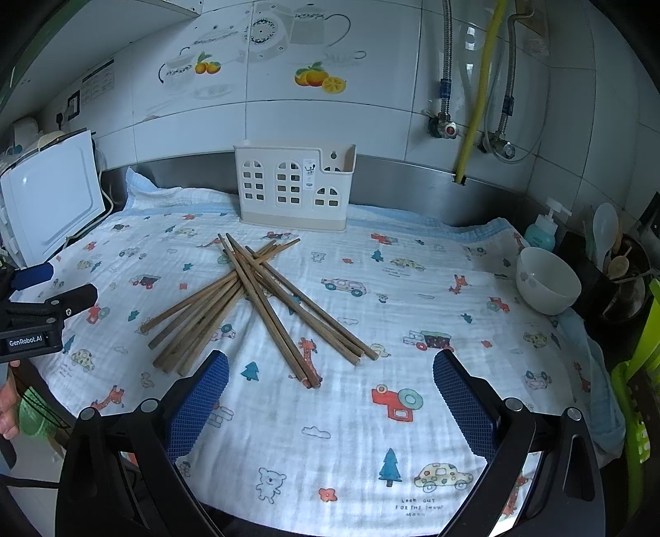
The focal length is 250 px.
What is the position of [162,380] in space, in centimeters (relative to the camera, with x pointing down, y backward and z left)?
(9.3, -18.8, 15.6)

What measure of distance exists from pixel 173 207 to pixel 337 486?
0.587 meters

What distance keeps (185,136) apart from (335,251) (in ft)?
1.459

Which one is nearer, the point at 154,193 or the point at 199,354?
the point at 199,354

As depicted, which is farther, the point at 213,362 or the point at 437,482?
the point at 437,482

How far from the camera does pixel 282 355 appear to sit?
23.0 cm

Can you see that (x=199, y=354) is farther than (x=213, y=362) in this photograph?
Yes

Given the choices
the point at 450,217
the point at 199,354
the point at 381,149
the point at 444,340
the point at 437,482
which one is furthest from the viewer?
the point at 450,217

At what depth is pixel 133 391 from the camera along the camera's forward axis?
6.71 inches

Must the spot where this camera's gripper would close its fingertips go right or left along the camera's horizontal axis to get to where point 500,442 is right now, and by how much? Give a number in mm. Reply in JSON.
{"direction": "right", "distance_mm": 51}

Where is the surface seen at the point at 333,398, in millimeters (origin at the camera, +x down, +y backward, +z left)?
(99, -199, -4)

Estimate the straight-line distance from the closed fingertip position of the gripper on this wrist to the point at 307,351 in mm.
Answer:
113

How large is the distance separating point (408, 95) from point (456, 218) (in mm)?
280

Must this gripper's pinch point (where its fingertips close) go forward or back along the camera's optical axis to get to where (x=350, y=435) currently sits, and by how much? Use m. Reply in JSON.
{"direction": "forward", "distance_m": 0.043}

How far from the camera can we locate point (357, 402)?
0.197 metres

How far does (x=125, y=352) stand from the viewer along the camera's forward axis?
201 millimetres

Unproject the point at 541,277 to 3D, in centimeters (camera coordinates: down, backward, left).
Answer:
(-0.6, -32.3, -36.6)

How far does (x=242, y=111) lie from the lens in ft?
1.357

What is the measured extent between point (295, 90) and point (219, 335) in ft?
1.476

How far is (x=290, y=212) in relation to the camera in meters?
0.405

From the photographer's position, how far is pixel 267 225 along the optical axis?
1.392 ft

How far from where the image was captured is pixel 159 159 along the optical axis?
463 mm

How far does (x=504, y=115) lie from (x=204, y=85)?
0.615m

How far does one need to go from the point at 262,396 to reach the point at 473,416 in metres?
0.172

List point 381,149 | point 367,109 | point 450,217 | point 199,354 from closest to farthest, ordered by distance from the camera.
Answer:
1. point 199,354
2. point 367,109
3. point 381,149
4. point 450,217

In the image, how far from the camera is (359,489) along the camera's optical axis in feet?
0.447

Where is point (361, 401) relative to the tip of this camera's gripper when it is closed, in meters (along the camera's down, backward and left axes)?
(0.065, -0.069, -0.026)
